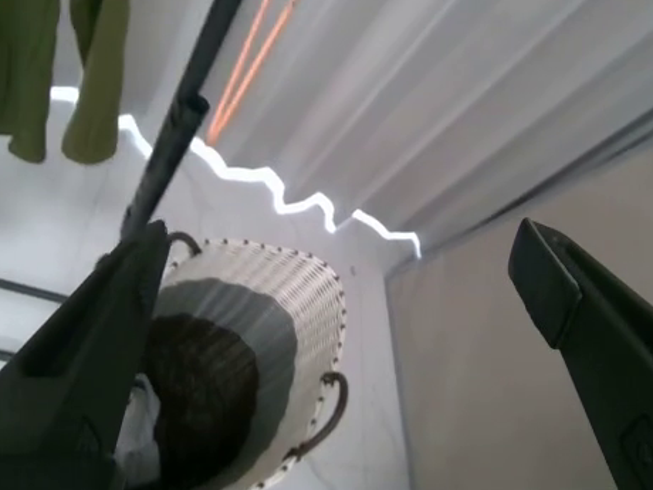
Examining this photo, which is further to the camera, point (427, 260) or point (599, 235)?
point (427, 260)

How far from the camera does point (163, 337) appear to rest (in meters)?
0.991

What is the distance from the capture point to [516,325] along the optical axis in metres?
1.156

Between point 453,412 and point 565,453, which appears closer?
point 565,453

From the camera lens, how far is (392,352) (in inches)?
57.52

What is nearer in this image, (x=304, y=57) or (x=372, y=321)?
(x=304, y=57)

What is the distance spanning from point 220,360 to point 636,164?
104.0 cm

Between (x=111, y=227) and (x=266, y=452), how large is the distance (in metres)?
0.704

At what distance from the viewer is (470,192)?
1.485 m

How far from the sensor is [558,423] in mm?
992

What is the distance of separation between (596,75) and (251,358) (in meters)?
1.039

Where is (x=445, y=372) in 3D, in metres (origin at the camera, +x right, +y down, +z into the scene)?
(0.325, 0.349, 1.273)

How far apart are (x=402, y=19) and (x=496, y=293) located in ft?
2.370

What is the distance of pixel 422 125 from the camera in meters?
1.254

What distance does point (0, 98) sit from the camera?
23.86 inches

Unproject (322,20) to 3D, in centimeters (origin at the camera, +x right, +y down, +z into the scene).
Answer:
(-0.7, -50.4, 103.3)

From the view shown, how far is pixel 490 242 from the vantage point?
132.0 centimetres

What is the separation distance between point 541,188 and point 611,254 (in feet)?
1.465

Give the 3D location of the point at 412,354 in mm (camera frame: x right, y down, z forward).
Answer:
(258, 327, 1392)

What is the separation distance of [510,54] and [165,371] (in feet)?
3.511

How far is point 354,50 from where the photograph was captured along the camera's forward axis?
1.092 metres
